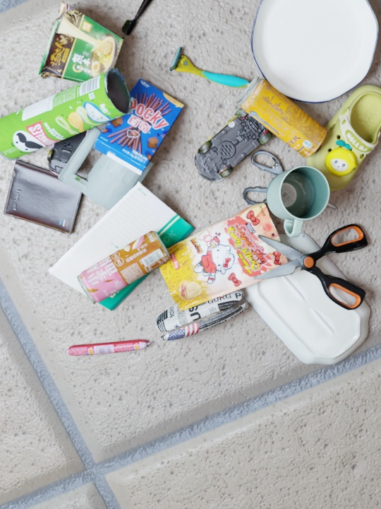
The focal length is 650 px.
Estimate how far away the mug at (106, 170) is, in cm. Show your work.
Edge pixels: (81, 140), (142, 180)
Actual size across the line of sight ≈ 11.8 cm
Apparent size = sqrt((142 - 81)^2 + (180 - 140)^2) = 73 px
Depth = focal length * actual size / apparent size = 650 * 11.8 / 73 = 105.1 cm
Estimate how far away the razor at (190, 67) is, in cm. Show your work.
Edge pixels: (174, 57), (246, 86)
Actual size across the line of sight ≈ 12.7 cm
Apparent size = sqrt((246 - 174)^2 + (86 - 57)^2) = 78 px
Depth = focal length * actual size / apparent size = 650 * 12.7 / 78 = 105.8 cm
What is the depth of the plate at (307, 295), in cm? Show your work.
Edge pixels: (280, 237), (367, 336)
Actual size across the line of sight ≈ 23.2 cm
Apparent size = sqrt((367 - 280)^2 + (336 - 237)^2) = 132 px
Depth = focal length * actual size / apparent size = 650 * 23.2 / 132 = 114.2 cm
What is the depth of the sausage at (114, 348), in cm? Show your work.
Edge pixels: (67, 351), (149, 344)
Actual size across the line of sight ≈ 14.6 cm
Apparent size = sqrt((149 - 67)^2 + (351 - 344)^2) = 82 px
Depth = focal length * actual size / apparent size = 650 * 14.6 / 82 = 115.7 cm
